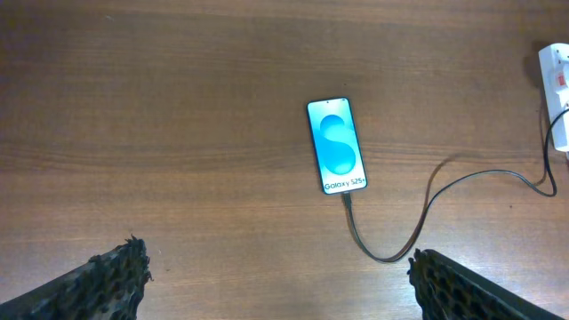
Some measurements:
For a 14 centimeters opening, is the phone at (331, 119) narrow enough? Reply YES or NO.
YES.
